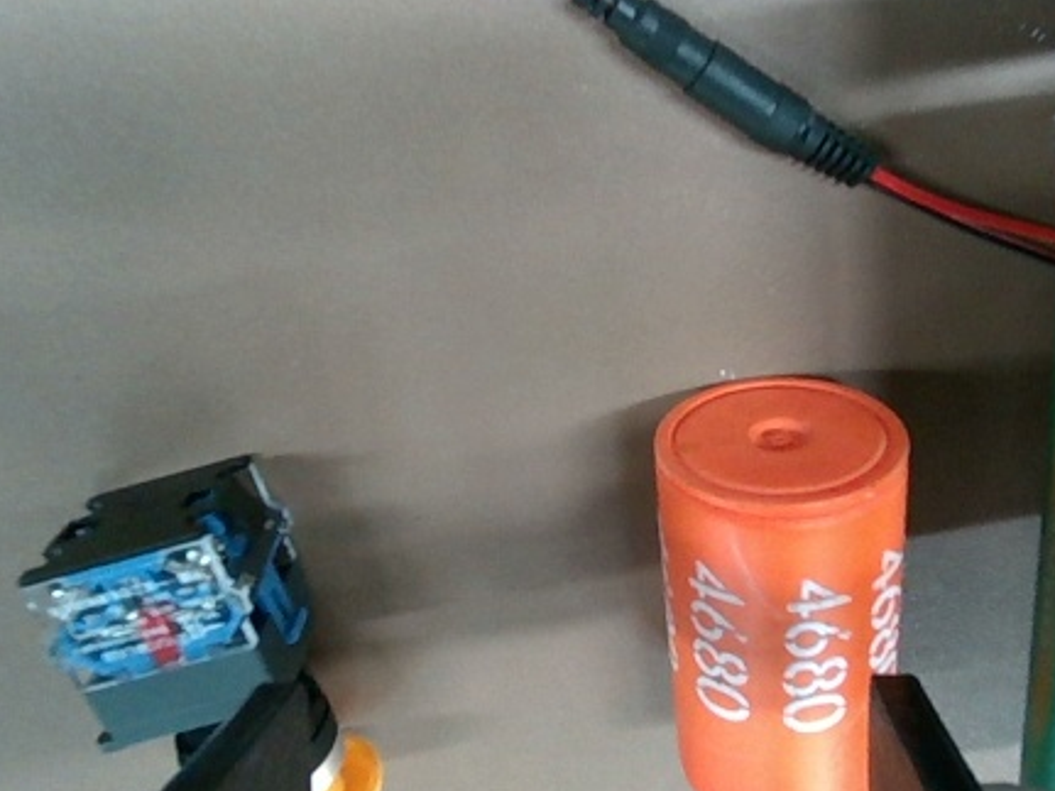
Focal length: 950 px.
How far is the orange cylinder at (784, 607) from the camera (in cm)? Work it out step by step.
Physical size ≈ 4.3 cm
Opposite edges: (667, 607), (899, 607)
Size in the image = 899 - 667 = 232 px
Depth = focal length · physical size / size in the image = 950 · 4.3 / 232 = 17.6 cm
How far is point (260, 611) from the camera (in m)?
0.172
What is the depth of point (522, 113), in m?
0.165
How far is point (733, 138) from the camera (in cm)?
17.2
